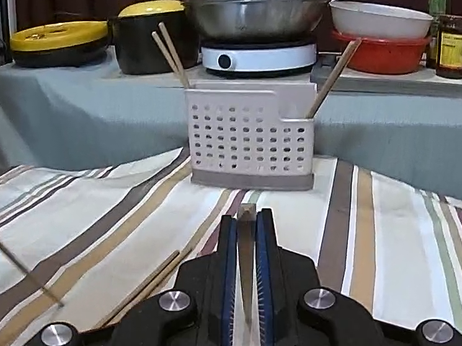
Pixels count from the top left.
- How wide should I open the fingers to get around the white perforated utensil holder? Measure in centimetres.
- About 18.2 centimetres.
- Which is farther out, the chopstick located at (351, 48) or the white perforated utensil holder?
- The white perforated utensil holder.
